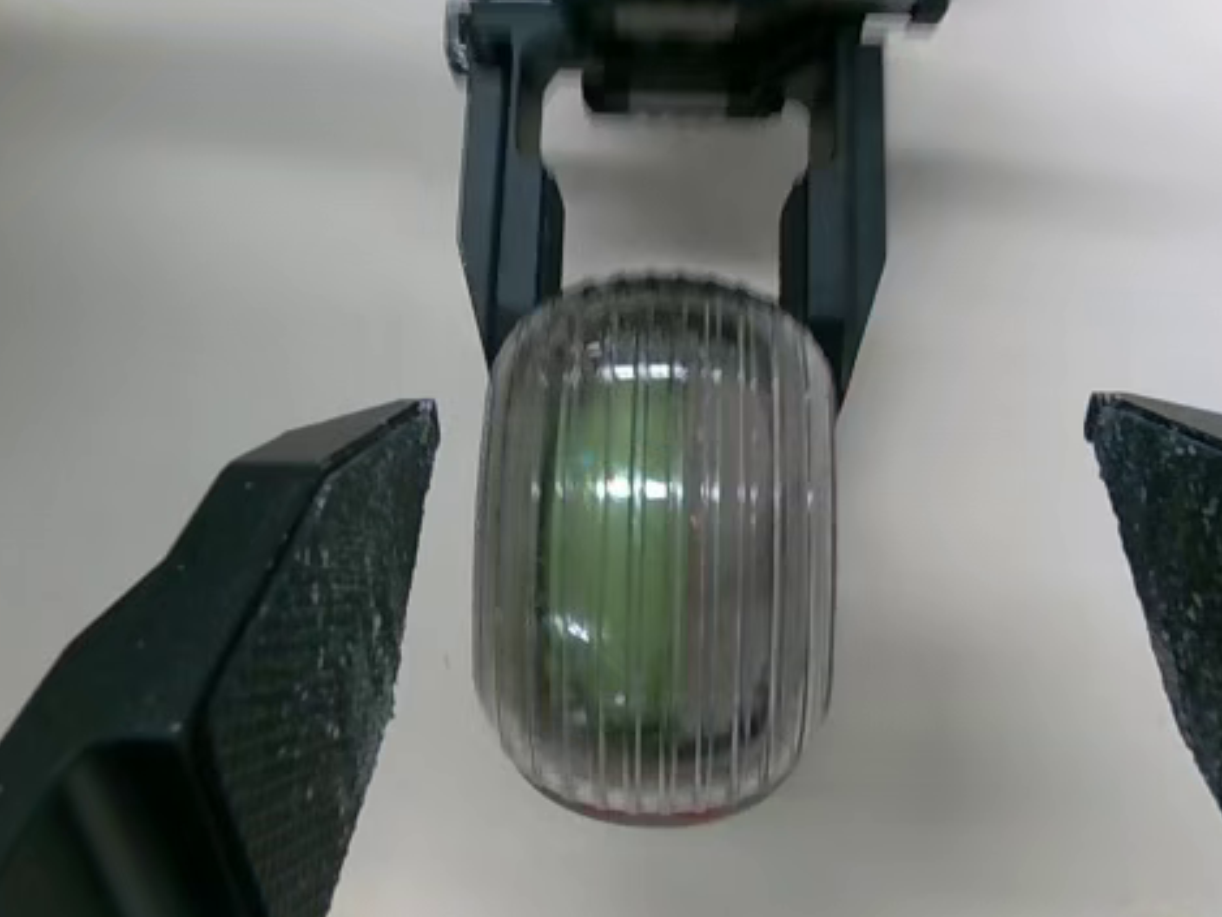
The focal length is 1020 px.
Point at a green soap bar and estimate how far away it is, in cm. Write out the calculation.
Pixel: (618, 545)
Edge pixels: (613, 727), (619, 381)
Size in the image = sqrt((619 - 613)^2 + (727 - 381)^2) = 346 px
True size ≈ 4.3 cm
Distance = focal length * true size / size in the image = 1020 * 4.3 / 346 = 12.7 cm
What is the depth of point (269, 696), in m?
0.064
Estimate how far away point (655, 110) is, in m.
0.207
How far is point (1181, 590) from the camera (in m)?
0.086
